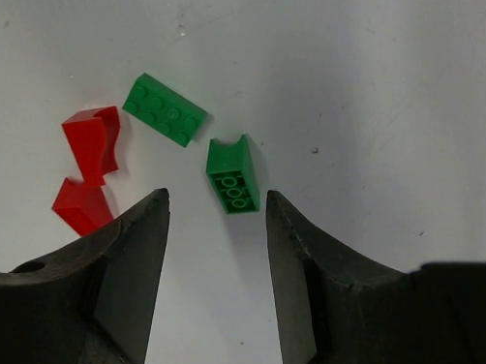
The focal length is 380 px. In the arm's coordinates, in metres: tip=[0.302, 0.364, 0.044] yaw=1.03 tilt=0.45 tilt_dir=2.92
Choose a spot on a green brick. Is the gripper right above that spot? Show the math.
Green brick: at (151, 102)
Where the gripper would land: (221, 183)
Offset right in the picture ≈ -0.030 m
Offset up in the picture ≈ 0.032 m
Picture right, in the arm's axes = (cos(yaw), sin(yaw)) = (cos(1.03), sin(1.03)) = (0.515, 0.857)
Picture up, in the arm's axes = (-sin(yaw), cos(yaw)) = (-0.857, 0.515)
Move = offset right × picture right + offset up × picture up = -0.030 × (0.515, 0.857) + 0.032 × (-0.857, 0.515) = (-0.043, -0.009) m
Target = tip + move = (0.302, 0.364) + (-0.043, -0.009) = (0.259, 0.355) m
Length of the move = √((-0.043)² + (-0.009)²) = 0.044 m
Lined up (within 0.02 m)? 0.044 ≥ 0.02, so no
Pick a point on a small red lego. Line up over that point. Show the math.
Small red lego: at (91, 131)
Where the gripper would land: (221, 183)
Offset right in the picture ≈ -0.056 m
Offset up in the picture ≈ 0.019 m
Picture right, in the arm's axes = (cos(yaw), sin(yaw)) = (cos(1.03), sin(1.03)) = (0.515, 0.857)
Picture up, in the arm's axes = (-sin(yaw), cos(yaw)) = (-0.857, 0.515)
Move = offset right × picture right + offset up × picture up = -0.056 × (0.515, 0.857) + 0.019 × (-0.857, 0.515) = (-0.045, -0.038) m
Target = tip + move = (0.302, 0.364) + (-0.045, -0.038) = (0.257, 0.326) m
Length of the move = √((-0.045)² + (-0.038)²) = 0.059 m
Already lined up (within 0.02 m)? 0.059 ≥ 0.02, so no
